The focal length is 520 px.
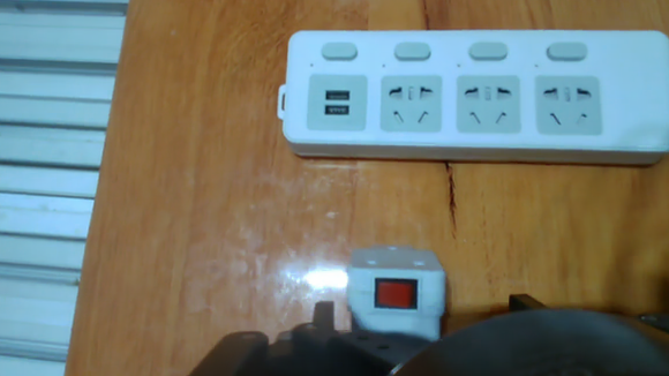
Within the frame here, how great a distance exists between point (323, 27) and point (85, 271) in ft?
0.704

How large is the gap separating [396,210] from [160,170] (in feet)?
0.493

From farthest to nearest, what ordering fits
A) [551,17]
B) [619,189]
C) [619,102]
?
[551,17]
[619,189]
[619,102]

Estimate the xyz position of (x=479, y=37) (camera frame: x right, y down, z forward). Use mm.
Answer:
(82, -85, 297)

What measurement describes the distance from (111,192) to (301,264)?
131 mm

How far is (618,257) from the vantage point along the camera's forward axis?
29.4cm

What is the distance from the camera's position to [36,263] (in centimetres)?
32.5

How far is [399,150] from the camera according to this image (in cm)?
29.9

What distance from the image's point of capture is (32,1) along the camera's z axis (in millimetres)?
370

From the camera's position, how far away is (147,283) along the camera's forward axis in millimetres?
315

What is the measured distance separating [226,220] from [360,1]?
167 mm

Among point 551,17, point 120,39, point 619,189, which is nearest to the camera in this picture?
point 619,189

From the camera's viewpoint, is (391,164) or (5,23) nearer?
(391,164)

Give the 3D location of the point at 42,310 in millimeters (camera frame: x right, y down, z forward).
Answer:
(-178, 75, 318)

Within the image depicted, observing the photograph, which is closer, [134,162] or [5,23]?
[134,162]

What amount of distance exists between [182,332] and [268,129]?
0.133 meters

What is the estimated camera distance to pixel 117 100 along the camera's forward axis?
1.131ft

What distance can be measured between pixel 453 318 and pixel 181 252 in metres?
0.165

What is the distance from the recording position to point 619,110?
0.923 feet

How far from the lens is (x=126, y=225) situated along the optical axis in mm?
324

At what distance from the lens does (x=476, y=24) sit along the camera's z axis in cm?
33.4

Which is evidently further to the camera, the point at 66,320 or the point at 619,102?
the point at 66,320

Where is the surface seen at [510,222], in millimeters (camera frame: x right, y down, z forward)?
(102, 20, 304)
